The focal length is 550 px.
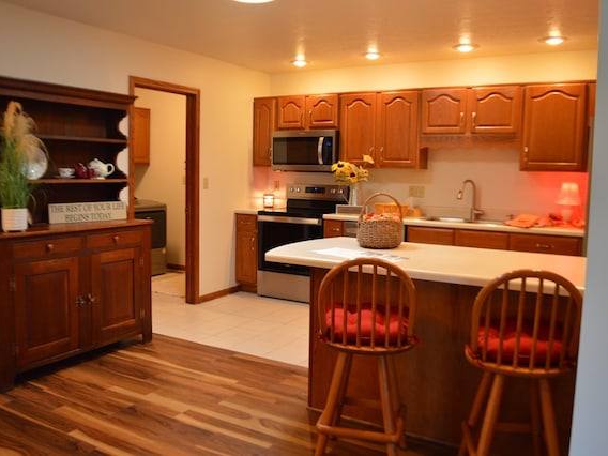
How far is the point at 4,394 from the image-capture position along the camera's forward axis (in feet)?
10.2

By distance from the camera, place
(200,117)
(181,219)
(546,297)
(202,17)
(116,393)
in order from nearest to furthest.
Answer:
(546,297)
(116,393)
(202,17)
(200,117)
(181,219)

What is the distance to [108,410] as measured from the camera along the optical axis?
2.93 meters

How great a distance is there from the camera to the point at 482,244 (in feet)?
14.6

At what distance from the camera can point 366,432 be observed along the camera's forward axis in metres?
2.29

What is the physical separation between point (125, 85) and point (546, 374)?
148 inches

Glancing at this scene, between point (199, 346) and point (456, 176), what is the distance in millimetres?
2790

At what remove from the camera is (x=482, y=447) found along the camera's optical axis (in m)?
2.05

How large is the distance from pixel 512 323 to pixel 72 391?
2.45 metres

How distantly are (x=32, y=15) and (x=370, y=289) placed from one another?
2924 mm

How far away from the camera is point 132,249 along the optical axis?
12.7 ft

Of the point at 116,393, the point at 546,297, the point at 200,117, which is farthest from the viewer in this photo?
the point at 200,117

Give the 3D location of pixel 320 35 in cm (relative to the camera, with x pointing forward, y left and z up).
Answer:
(423, -13, 149)

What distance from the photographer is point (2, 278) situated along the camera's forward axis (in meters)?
3.09

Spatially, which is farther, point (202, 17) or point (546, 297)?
point (202, 17)

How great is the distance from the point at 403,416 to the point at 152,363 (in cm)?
189

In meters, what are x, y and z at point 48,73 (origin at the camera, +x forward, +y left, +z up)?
(3.80, 1.77, 1.07)

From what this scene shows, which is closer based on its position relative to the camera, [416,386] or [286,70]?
[416,386]

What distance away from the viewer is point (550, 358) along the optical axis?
76.5 inches

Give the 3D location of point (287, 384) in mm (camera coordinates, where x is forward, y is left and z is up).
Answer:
(3317, 101, -951)

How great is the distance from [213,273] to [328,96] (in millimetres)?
2094

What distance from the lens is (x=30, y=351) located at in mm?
3256

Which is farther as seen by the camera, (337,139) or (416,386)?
(337,139)
